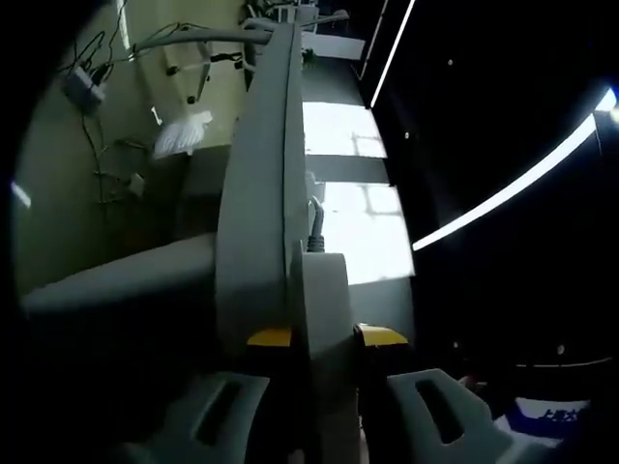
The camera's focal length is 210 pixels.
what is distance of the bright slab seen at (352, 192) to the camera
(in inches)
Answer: Roughly 137.5 in
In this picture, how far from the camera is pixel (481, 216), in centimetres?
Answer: Roughly 163.9 cm
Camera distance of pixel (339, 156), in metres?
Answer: Roughly 3.677 m
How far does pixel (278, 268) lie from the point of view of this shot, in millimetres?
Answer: Roughly 151 mm
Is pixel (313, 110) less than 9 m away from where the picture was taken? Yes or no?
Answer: Yes
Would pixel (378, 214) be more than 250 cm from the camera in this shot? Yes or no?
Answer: Yes
